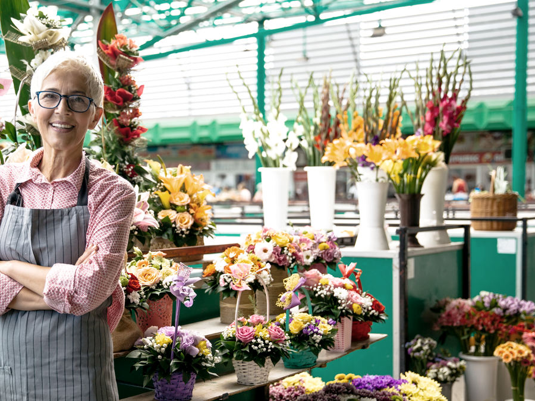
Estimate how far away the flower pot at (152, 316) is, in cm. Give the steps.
Edges: (135, 317), (172, 308)
Physical size ≈ 13.0 cm
Size in the image = √((172 − 135)² + (317 − 308)²) = 38 px
Focal length ≈ 630 px
Distance from the camera = focal length × physical size / size in the image = 630 × 13.0 / 38 = 215.5 cm
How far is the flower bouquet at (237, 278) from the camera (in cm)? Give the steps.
Edges: (203, 275), (271, 275)
Physical size ≈ 25.3 cm
Size in the image = 271 − 203 = 68 px
Distance from the camera = focal length × physical size / size in the image = 630 × 25.3 / 68 = 234.4 cm
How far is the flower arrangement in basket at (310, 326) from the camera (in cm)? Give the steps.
Edges: (296, 273), (311, 365)
Physical size ≈ 33.9 cm
Size in the image = √((311 − 296)² + (365 − 273)²) = 93 px
Distance from the camera = focal length × physical size / size in the image = 630 × 33.9 / 93 = 229.6 cm
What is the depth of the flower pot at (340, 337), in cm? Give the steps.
Edges: (349, 316), (338, 351)
Physical size ≈ 14.9 cm
Size in the image = √((349 − 338)² + (351 − 316)²) = 37 px
Distance from the camera = focal length × physical size / size in the image = 630 × 14.9 / 37 = 253.7 cm
